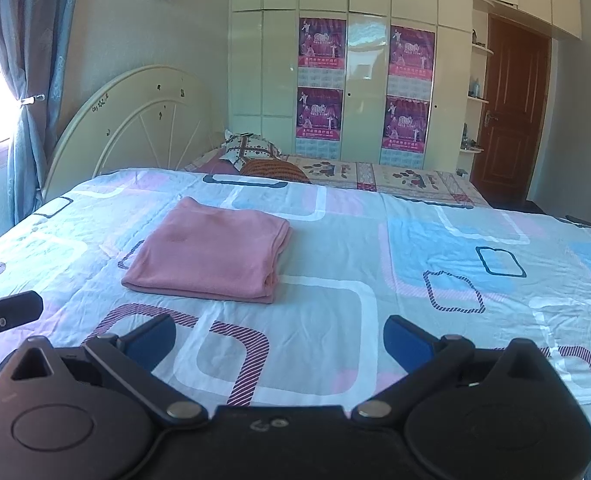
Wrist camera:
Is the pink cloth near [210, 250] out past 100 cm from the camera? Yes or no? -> no
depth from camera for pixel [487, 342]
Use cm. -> approximately 40.8 cm
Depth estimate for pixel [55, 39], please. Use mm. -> approximately 738 mm
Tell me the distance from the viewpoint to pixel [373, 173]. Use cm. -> approximately 204.9 cm
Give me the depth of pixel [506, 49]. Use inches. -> approximately 92.7 in
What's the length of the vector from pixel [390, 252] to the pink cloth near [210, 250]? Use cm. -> approximately 34.8 cm
